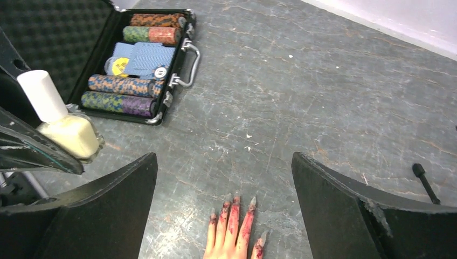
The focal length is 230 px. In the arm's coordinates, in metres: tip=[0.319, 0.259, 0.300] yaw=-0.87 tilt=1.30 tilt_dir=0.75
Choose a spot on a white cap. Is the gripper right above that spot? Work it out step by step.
White cap: pixel (35, 81)
Where the gripper would land: (254, 203)
Offset right in the picture ~ -0.107 m
Offset up in the picture ~ 0.038 m
Picture right, in the arm's axes = (cos(yaw), sin(yaw)) = (cos(-0.87), sin(-0.87)) = (0.645, -0.764)
Picture up, in the arm's axes = (-sin(yaw), cos(yaw)) = (0.764, 0.645)
Move = offset right * picture right + offset up * picture up = -0.107 * (0.645, -0.764) + 0.038 * (0.764, 0.645) = (-0.040, 0.106) m
New position = tip + move = (0.319, 0.259) + (-0.040, 0.106) = (0.279, 0.365) m
Distance to move = sqrt((-0.040)**2 + 0.106**2) = 0.113 m
Lined up (within 0.02 m)? 0.113 >= 0.02, so no
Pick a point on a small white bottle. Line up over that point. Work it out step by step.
Small white bottle: pixel (67, 129)
Where the gripper would land: (254, 203)
Offset right in the picture ~ -0.106 m
Offset up in the picture ~ 0.019 m
Picture right, in the arm's axes = (cos(yaw), sin(yaw)) = (cos(-0.87), sin(-0.87)) = (0.645, -0.764)
Picture up, in the arm's axes = (-sin(yaw), cos(yaw)) = (0.764, 0.645)
Move = offset right * picture right + offset up * picture up = -0.106 * (0.645, -0.764) + 0.019 * (0.764, 0.645) = (-0.054, 0.093) m
New position = tip + move = (0.319, 0.259) + (-0.054, 0.093) = (0.265, 0.352) m
Distance to move = sqrt((-0.054)**2 + 0.093**2) = 0.108 m
Lined up before the move (within 0.02 m)? 0.108 >= 0.02, so no
